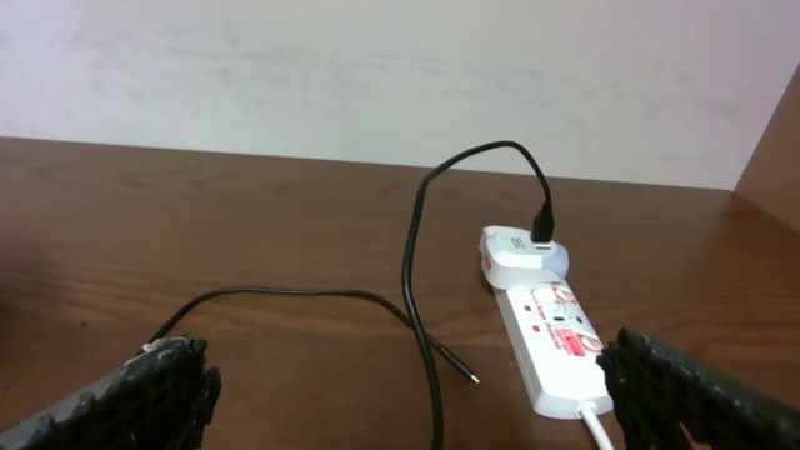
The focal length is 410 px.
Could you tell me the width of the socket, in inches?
approximately 2.4 in
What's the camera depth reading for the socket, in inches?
approximately 11.5 in
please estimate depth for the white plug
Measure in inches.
approximately 13.1 in
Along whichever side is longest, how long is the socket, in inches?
approximately 4.0 in
